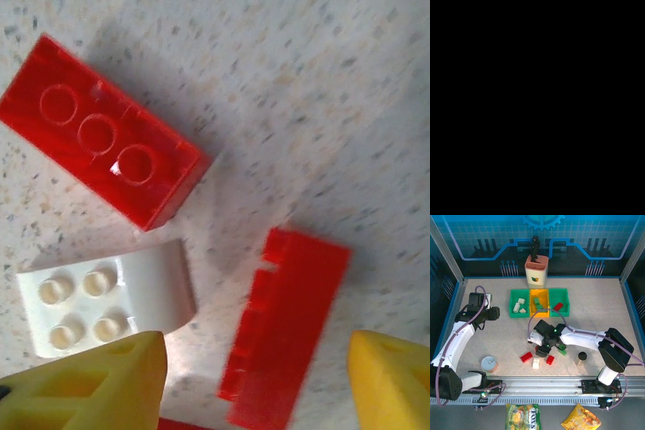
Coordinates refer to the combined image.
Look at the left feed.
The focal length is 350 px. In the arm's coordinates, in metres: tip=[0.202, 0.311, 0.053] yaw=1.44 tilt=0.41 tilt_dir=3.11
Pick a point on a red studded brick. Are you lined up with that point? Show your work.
Red studded brick: at (102, 147)
Going straight down, the gripper lands at: (258, 324)
Error right in the picture ≈ -0.052 m
Error up in the picture ≈ 0.058 m
Picture right, in the arm's axes = (cos(yaw), sin(yaw)) = (cos(1.44), sin(1.44)) = (0.130, 0.991)
Picture up, in the arm's axes = (-sin(yaw), cos(yaw)) = (-0.991, 0.130)
Move = error right × picture right + error up × picture up = -0.052 × (0.130, 0.991) + 0.058 × (-0.991, 0.130) = (-0.064, -0.044) m
New position = tip + move = (0.202, 0.311) + (-0.064, -0.044) = (0.138, 0.267) m
Length of the move = √((-0.064)² + (-0.044)²) = 0.078 m
Lined up (within 0.02 m)? 0.078 ≥ 0.02, so no
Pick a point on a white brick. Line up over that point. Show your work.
White brick: at (102, 309)
Going straight down, the gripper lands at: (258, 324)
Error right in the picture ≈ -0.054 m
Error up in the picture ≈ 0.003 m
Picture right, in the arm's axes = (cos(yaw), sin(yaw)) = (cos(1.44), sin(1.44)) = (0.130, 0.991)
Picture up, in the arm's axes = (-sin(yaw), cos(yaw)) = (-0.991, 0.130)
Move = error right × picture right + error up × picture up = -0.054 × (0.130, 0.991) + 0.003 × (-0.991, 0.130) = (-0.010, -0.053) m
New position = tip + move = (0.202, 0.311) + (-0.010, -0.053) = (0.192, 0.258) m
Length of the move = √((-0.010)² + (-0.053)²) = 0.054 m
Lined up before the move (within 0.02 m)? 0.054 ≥ 0.02, so no
